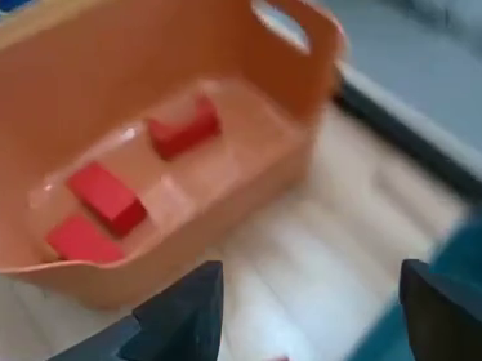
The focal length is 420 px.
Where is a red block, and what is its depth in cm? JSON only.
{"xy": [105, 195], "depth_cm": 33.0}
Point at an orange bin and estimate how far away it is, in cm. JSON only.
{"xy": [41, 110], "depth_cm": 34.9}
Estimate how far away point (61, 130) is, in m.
0.37
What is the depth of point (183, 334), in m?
0.07
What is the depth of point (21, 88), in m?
0.33
